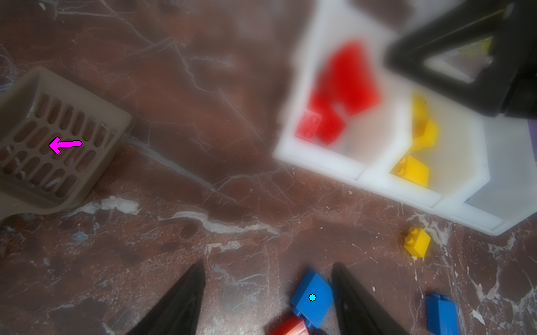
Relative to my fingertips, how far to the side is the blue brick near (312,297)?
1.9 in right

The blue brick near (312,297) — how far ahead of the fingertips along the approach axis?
Approx. 2.2 in

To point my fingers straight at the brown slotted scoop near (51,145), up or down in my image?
Up

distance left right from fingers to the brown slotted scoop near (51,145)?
7.7 in left

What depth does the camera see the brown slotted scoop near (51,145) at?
Approx. 6.8 in

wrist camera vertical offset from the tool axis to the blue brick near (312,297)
4.6 in down

